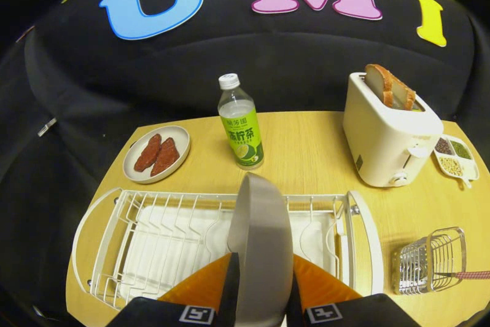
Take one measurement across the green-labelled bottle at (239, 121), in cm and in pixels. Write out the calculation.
Real span ~ 5.8 cm
Edges: (223, 125), (257, 118)
Span in pixels = sqrt((257 - 223)**2 + (125 - 118)**2) = 35 px
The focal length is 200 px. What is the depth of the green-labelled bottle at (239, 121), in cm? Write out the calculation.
Depth = focal length * real span / span in pixels = 200 * 5.8 / 35 = 33.1 cm
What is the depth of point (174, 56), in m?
0.417
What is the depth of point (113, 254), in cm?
30.5
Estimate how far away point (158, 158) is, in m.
0.448
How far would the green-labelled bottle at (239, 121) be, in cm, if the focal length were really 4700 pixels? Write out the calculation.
Depth = focal length * real span / span in pixels = 4700 * 5.8 / 35 = 778.9 cm
